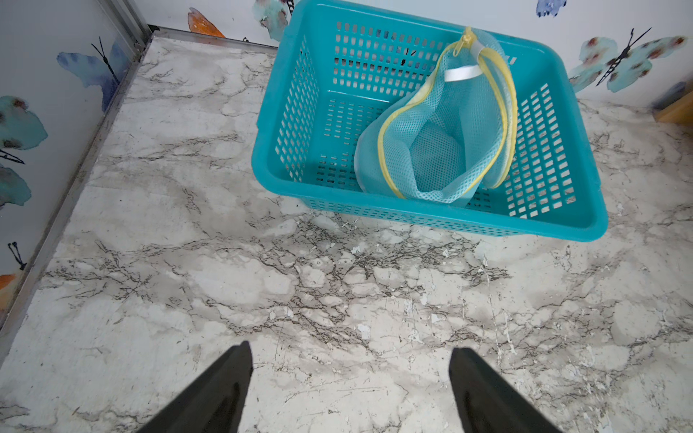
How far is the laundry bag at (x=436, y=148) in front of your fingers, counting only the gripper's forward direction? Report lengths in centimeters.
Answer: 28.9 cm or so.
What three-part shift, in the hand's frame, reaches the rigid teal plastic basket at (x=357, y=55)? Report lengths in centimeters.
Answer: Go 1.1 cm right, 12.9 cm up and 34.6 cm forward.
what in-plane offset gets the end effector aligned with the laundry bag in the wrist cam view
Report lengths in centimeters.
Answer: Roughly 12.4 cm right and 1.9 cm up.
